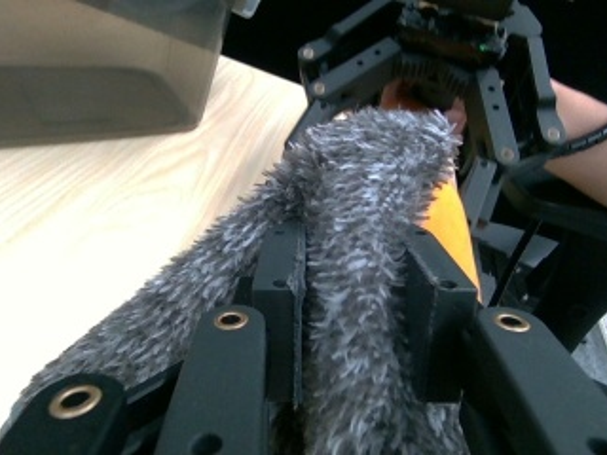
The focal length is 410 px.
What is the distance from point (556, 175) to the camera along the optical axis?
0.36 meters

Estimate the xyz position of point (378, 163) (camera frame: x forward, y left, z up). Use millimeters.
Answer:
(107, -20, 17)

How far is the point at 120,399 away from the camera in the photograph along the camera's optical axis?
0.06 meters

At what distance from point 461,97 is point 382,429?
0.16 m

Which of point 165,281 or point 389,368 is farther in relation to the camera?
point 165,281

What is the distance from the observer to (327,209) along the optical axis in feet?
0.34

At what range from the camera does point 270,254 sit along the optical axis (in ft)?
0.29

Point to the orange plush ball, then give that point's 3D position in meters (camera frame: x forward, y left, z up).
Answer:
(454, 228), at (0.127, -0.047, 0.000)

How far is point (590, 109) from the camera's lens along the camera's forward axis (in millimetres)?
311

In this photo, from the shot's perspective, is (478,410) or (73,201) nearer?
(478,410)

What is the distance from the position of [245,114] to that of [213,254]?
1.077ft

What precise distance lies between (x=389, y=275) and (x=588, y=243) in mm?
418

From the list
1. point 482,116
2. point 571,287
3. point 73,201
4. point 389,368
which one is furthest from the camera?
point 571,287

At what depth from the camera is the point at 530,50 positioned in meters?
0.18

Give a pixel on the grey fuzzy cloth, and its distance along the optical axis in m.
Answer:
(353, 256), 0.090 m

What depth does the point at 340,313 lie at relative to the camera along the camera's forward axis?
0.09 m

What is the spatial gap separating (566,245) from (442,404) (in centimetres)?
42.8

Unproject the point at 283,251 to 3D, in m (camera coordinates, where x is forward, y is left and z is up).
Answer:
(0.091, 0.004, -0.005)

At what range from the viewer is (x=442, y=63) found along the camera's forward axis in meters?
0.19
